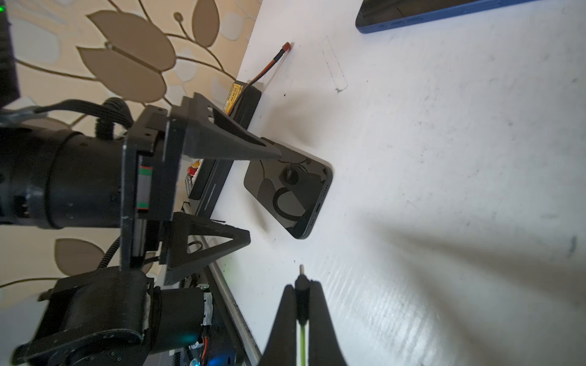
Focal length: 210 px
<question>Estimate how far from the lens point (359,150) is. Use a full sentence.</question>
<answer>Looking through the camera, point (359,150) is about 16.8cm away.</answer>
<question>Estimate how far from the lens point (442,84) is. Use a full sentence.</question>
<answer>Measured from the camera, point (442,84) is 13.3cm away.</answer>
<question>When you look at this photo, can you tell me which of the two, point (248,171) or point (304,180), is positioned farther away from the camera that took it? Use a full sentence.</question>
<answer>Seen from the camera, of point (248,171) and point (304,180) the further one is point (248,171).</answer>
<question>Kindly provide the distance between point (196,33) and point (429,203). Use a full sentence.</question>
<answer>Going straight from point (196,33) to point (429,203) covers 56.9cm.</answer>
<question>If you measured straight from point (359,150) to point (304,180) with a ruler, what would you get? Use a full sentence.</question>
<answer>The direct distance between point (359,150) and point (304,180) works out to 6.2cm.</answer>
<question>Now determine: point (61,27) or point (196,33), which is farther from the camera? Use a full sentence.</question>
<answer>Given point (61,27) and point (196,33), the farther one from the lens is point (196,33).</answer>
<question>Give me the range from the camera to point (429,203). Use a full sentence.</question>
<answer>Judging by eye, point (429,203) is 12.3cm from the camera.</answer>
